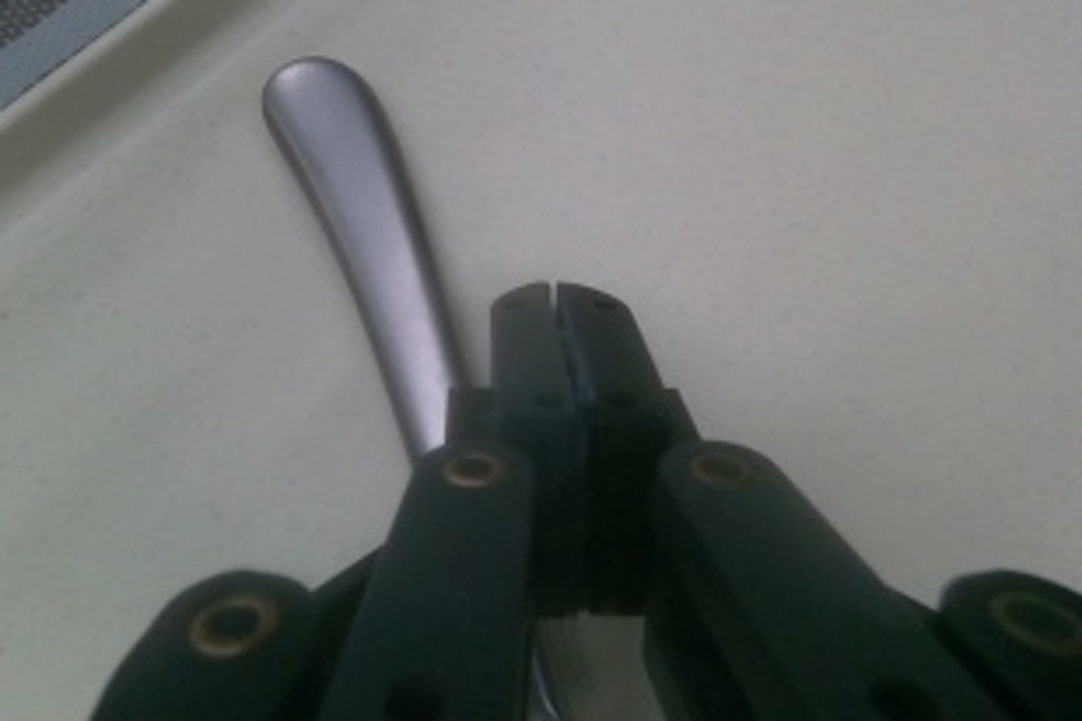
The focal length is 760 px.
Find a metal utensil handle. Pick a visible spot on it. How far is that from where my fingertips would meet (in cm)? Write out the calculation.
Where the fingertips would meet: at (544, 351), depth ≈ 11.4 cm
Metal utensil handle: at (372, 232), depth ≈ 12.3 cm
Ahead = object depth - fingertip depth = 12.3 - 11.4 = 0.9 cm
Right of the fingertips ≈ -2.7 cm
Down from the fingertips ≈ -1.9 cm
Total distance = sqrt(ahead^2 + right^2 + down^2) = sqrt(0.9^2 + (-2.7)^2 + (-1.9)^2) = 3.4 cm
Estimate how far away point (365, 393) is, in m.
0.115
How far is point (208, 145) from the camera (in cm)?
13.0
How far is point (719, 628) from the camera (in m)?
0.058
